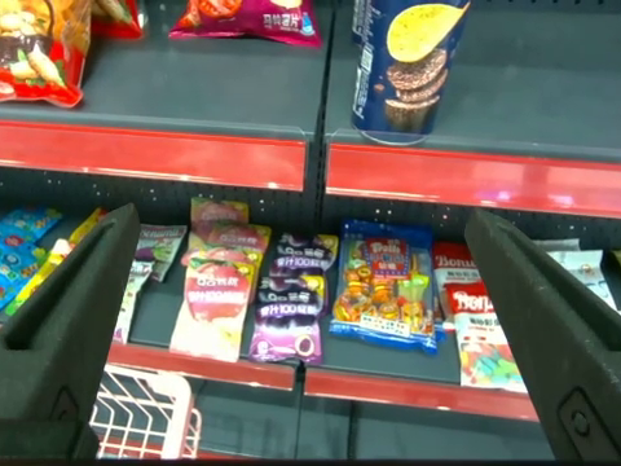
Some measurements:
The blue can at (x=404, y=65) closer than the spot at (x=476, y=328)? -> Yep
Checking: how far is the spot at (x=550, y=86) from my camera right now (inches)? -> 16.4 inches
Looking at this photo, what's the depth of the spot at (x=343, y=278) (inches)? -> 27.6 inches
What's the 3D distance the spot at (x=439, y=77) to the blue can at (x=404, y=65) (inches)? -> 1.2 inches
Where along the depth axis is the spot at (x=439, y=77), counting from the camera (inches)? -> 12.2 inches
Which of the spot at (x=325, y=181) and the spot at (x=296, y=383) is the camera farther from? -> The spot at (x=296, y=383)
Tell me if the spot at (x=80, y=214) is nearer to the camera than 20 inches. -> Nope
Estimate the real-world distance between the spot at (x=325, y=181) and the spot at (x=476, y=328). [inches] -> 17.3 inches
